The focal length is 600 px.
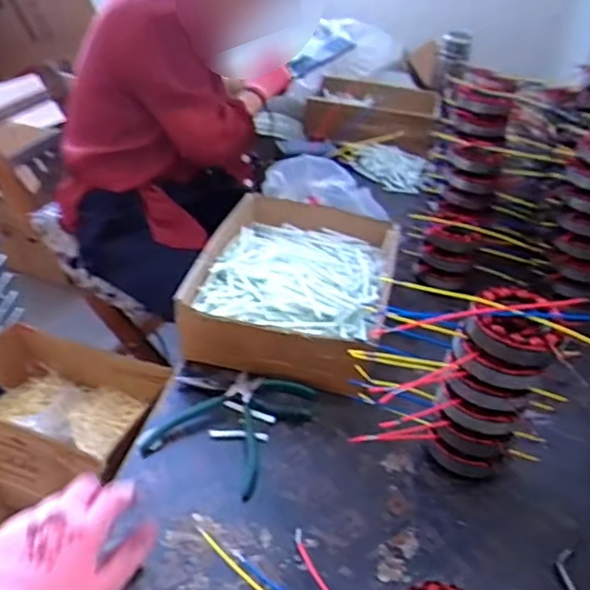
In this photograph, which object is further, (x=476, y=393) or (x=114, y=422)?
(x=114, y=422)

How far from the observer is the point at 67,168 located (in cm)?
112.7

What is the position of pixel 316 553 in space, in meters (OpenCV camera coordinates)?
(0.019, 0.231, 0.539)

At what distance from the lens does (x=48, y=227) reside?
1.145m

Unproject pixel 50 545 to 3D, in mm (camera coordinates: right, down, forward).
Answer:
(-161, 165, 396)

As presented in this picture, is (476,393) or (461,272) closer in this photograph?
(476,393)

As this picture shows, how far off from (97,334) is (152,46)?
3.398 ft

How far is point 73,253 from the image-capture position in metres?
1.157

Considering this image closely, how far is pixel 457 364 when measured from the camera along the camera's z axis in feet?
1.857

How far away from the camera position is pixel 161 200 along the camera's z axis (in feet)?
3.562

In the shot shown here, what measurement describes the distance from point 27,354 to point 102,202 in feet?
1.188

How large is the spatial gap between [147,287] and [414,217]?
1.735ft

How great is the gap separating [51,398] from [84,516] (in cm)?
76.0

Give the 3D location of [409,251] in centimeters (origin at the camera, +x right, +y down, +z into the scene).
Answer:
(17.7, -6.7, 93.0)

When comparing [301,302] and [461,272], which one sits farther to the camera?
[461,272]

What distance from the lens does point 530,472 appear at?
607 mm

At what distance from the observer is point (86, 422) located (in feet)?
3.562

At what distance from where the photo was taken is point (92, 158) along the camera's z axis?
111.4cm

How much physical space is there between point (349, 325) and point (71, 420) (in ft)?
2.057

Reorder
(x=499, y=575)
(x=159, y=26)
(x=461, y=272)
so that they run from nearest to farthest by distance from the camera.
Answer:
(x=499, y=575)
(x=461, y=272)
(x=159, y=26)

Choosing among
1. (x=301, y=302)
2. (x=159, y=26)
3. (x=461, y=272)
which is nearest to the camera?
(x=301, y=302)

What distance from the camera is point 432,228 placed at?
89.0cm

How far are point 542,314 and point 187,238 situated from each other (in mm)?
690
